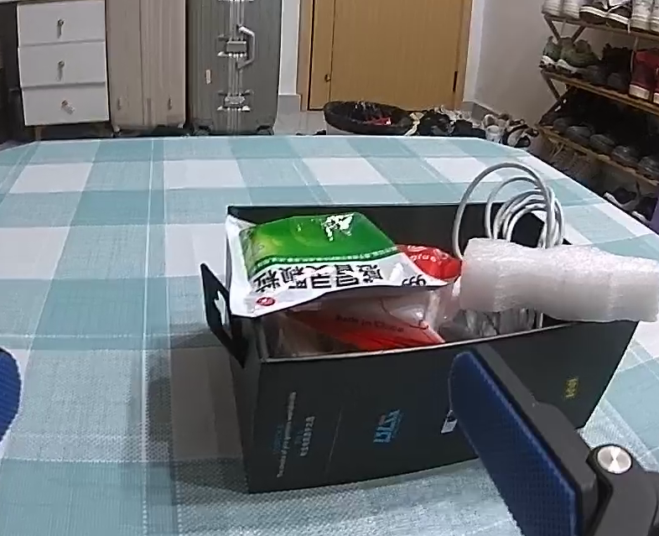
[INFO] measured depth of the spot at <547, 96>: 2.108 meters
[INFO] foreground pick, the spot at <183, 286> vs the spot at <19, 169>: The spot at <183, 286>
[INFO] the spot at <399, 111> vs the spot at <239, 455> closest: The spot at <239, 455>
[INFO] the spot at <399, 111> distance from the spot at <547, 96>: 1.110 meters
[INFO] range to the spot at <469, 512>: 0.199 meters
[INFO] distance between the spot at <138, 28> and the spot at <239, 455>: 1.811 meters
